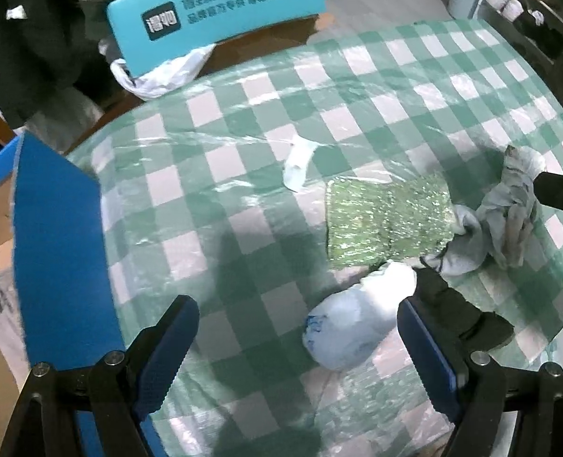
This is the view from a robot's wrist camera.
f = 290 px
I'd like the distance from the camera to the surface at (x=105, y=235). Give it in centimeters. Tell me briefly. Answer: The range from the camera to the surface at (x=105, y=235) is 23.0 cm.
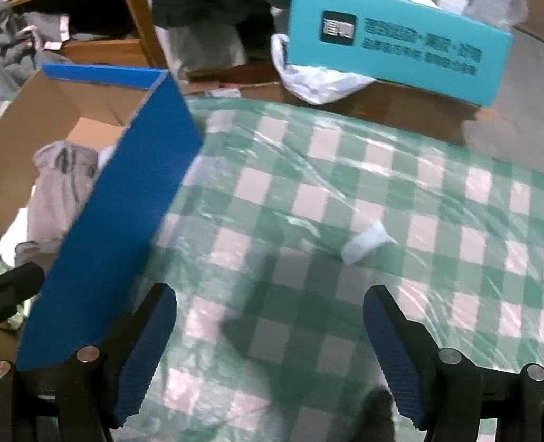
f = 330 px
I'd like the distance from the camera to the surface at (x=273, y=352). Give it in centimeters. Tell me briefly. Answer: The range from the camera to the surface at (x=273, y=352) is 26.6 cm.
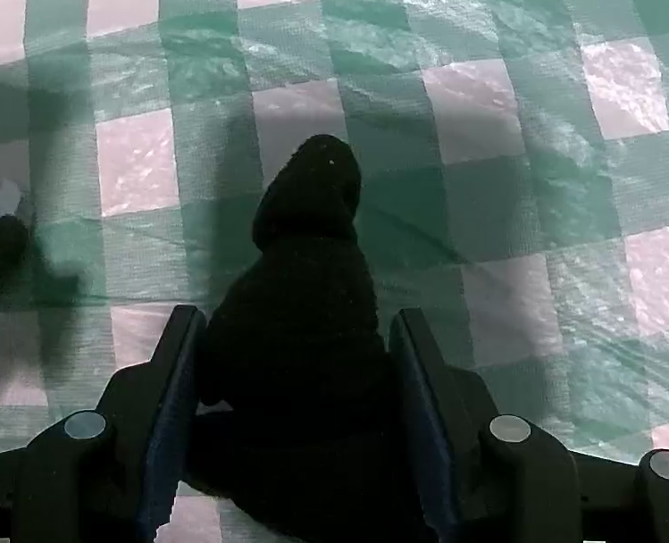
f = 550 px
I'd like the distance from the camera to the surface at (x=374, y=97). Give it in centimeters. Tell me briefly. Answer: The range from the camera to the surface at (x=374, y=97) is 17.9 cm.
